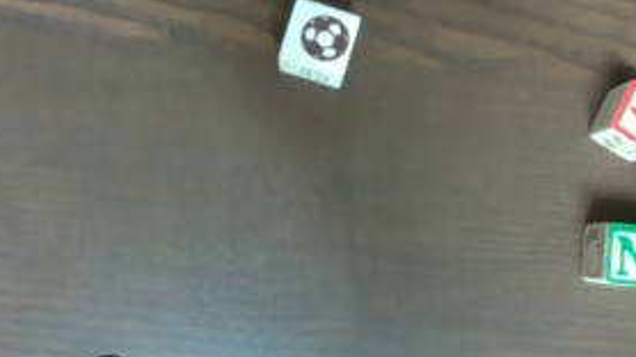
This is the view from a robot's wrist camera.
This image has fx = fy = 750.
**Question:** What depth would a depth sensor at the camera report for the patterned cube at [319, 42], in m? Just the number.
**Answer:** 0.341

**Question:** Guess how far pixel [216, 129] is from the lens. Use m. Just the number.
**Answer:** 0.366

**Question:** Length of the straight line joining pixel [216, 129] and the patterned cube at [319, 42], in m? Just the number.
**Answer:** 0.065

**Question:** is pixel [197, 243] further away than 0.5 meters from cam
True or false?
**Answer:** False

**Question:** Now find how far pixel [332, 37] is from pixel [541, 188]. Use m. Just the number.
**Answer:** 0.130

**Question:** Pixel [5, 168] from pixel [566, 296], distance, in m? Just the number.
**Answer:** 0.266

